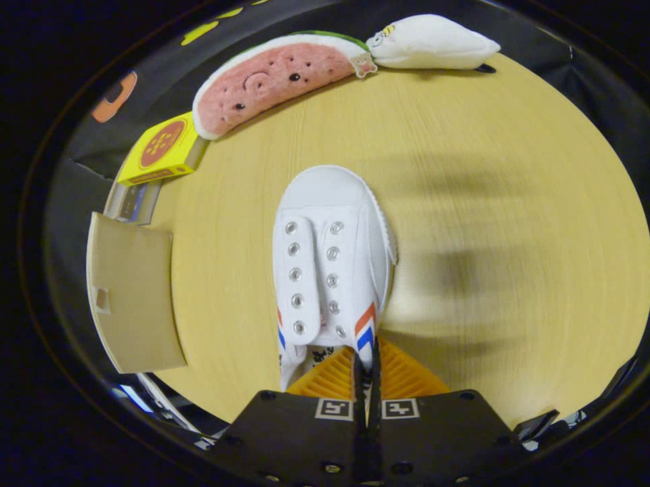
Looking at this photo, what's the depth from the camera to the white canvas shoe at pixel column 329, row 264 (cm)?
Estimated at 13.7 cm.
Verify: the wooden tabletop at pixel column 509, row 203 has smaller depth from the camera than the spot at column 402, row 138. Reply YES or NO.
YES.
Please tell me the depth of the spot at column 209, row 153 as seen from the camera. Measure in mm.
About 340 mm from the camera.
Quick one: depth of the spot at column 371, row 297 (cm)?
The depth is 12.6 cm.
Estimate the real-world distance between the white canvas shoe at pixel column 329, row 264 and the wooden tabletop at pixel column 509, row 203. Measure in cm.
approx 14.9 cm
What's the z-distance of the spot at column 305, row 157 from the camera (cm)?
The depth is 22.3 cm.
